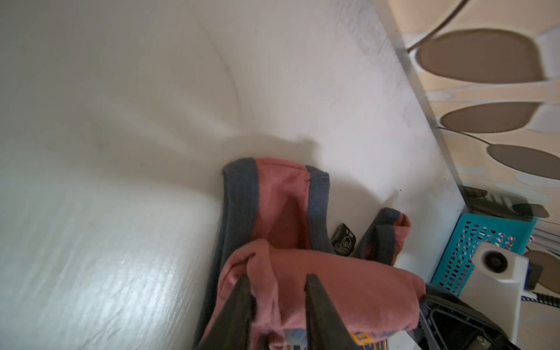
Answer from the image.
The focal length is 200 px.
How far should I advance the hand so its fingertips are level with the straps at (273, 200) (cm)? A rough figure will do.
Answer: about 5cm
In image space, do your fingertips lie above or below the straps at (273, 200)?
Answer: below
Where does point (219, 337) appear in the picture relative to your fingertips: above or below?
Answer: below
